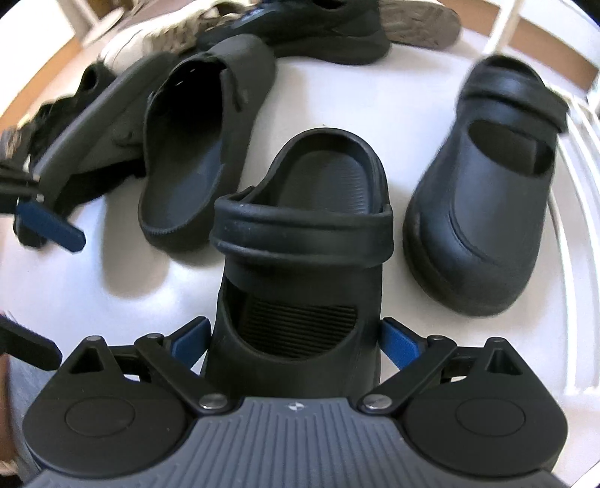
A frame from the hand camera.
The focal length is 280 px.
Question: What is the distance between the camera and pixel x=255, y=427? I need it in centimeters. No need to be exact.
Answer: It's about 5 cm away.

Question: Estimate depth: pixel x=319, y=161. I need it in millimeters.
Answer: It's 158 mm away.

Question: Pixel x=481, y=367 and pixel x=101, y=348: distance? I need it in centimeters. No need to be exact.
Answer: approx 11 cm

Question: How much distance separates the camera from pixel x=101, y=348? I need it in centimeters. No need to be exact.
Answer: 7 cm or so.

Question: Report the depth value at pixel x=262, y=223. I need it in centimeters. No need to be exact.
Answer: 9 cm, roughly.

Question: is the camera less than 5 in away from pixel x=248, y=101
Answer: no

